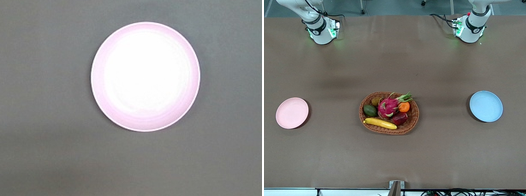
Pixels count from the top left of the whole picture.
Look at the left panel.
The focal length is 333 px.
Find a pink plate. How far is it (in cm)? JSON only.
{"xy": [146, 77], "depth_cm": 61.6}
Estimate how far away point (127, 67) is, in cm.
61.4
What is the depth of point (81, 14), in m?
0.612
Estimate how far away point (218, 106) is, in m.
0.630
